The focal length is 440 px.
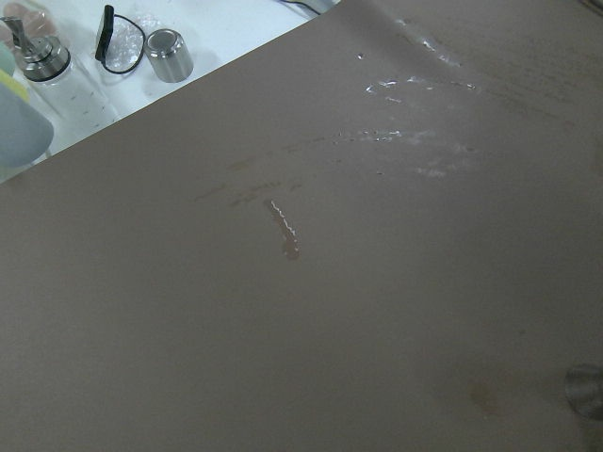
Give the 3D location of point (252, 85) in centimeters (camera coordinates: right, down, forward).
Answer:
(-5.6, -16.0, 48.8)

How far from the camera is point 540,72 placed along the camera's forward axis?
460mm

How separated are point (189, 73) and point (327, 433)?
1.715 ft

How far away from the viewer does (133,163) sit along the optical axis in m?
0.458

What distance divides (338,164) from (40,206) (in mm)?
306

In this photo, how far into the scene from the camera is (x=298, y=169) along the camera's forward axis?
438mm

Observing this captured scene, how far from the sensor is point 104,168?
18.08 inches

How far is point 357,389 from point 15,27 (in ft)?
1.509

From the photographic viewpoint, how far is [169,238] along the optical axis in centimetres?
41.8

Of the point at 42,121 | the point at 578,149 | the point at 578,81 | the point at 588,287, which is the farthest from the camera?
the point at 42,121

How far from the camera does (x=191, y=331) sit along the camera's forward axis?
14.93 inches

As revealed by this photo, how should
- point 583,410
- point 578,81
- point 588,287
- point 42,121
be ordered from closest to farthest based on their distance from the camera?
point 583,410 → point 588,287 → point 578,81 → point 42,121

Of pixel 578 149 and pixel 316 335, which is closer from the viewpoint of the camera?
pixel 316 335

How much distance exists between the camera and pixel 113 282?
15.94 inches

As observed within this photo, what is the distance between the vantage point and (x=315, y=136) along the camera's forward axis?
0.452m

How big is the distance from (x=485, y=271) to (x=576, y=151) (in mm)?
157

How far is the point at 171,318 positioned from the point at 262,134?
0.677 feet

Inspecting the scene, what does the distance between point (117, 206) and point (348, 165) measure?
0.767 ft

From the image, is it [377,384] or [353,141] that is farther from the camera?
[353,141]

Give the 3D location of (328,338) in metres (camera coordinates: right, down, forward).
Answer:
(0.022, 0.092, 0.366)

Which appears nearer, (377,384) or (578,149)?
(377,384)

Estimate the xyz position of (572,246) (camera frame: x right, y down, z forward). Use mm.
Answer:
(235, 15, 380)

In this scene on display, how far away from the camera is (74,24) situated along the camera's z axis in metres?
0.709
